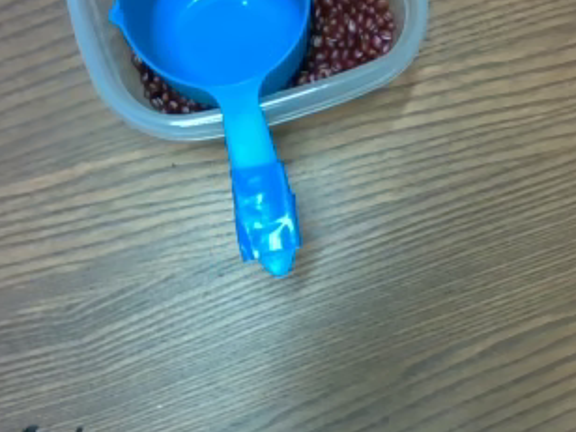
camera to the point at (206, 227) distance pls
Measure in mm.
357
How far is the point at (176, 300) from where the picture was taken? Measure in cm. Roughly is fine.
35
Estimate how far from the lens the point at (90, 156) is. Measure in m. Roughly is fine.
0.36
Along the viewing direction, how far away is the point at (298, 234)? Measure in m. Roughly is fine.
0.27
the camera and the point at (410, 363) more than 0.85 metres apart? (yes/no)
no
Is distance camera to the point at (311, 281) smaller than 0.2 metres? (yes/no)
no
